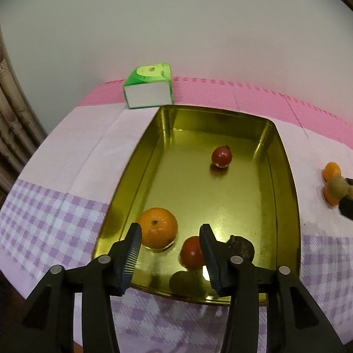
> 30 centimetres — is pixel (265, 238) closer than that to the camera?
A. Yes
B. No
A
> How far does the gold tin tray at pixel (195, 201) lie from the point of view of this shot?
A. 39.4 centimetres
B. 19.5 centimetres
B
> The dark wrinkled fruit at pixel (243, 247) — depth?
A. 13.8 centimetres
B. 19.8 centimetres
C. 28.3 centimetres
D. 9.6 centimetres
A
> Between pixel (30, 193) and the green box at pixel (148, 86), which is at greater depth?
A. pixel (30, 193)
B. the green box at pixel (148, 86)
B
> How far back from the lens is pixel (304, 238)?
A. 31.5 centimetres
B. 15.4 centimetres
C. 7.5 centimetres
B
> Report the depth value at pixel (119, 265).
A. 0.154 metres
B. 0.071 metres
B
